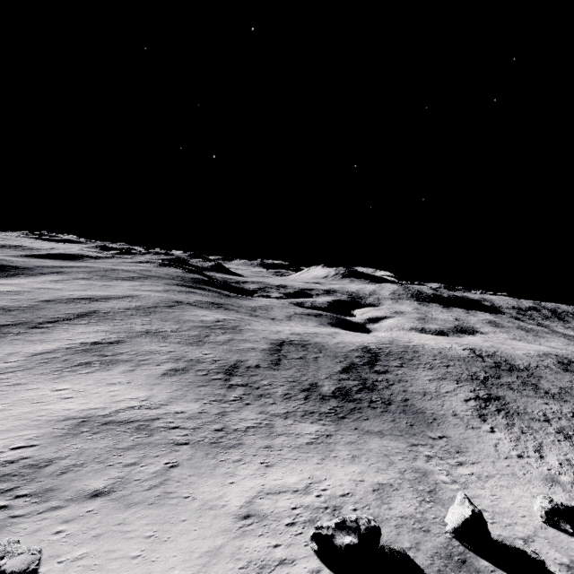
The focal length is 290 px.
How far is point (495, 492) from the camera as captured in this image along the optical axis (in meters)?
23.0

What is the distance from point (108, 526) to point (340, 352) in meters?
47.1

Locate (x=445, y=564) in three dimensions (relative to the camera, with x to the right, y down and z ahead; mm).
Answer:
(7787, 13654, 14117)

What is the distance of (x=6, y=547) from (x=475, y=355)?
257 feet

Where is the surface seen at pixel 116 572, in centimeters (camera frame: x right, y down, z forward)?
(-655, 1095, 1100)

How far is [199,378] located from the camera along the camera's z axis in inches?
1451

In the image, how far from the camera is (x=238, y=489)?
17547 millimetres

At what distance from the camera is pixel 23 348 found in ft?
140

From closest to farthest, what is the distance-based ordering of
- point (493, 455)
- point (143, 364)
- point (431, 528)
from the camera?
point (431, 528) < point (493, 455) < point (143, 364)

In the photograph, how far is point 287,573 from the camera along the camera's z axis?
12016mm

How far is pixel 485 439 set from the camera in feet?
109

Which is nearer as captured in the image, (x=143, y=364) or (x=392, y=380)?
(x=143, y=364)

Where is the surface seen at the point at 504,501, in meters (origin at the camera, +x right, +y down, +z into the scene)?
(16.38, 16.17, 21.61)

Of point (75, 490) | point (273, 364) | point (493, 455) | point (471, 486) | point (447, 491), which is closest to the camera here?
point (75, 490)

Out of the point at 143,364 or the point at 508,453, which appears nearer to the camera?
the point at 508,453

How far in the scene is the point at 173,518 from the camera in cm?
1438

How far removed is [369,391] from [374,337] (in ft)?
123

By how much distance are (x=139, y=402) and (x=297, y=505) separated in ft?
60.8

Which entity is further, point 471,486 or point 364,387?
point 364,387

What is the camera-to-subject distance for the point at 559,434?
35.3m

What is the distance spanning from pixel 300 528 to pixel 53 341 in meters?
49.8

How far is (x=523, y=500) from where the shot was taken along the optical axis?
877 inches

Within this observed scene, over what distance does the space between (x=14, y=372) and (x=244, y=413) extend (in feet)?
94.8
